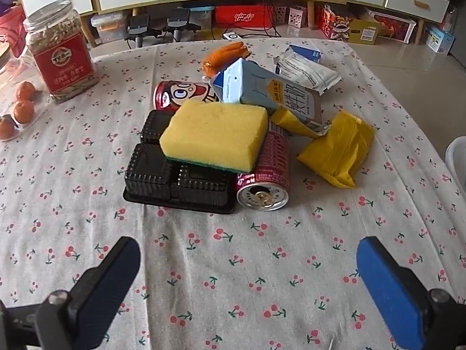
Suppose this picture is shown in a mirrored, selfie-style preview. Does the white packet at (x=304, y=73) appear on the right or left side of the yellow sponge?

Left

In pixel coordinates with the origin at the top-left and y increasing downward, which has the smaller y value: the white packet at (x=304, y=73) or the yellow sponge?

The white packet

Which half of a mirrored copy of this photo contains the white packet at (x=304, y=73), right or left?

Left

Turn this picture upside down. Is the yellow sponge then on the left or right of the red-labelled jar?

Left

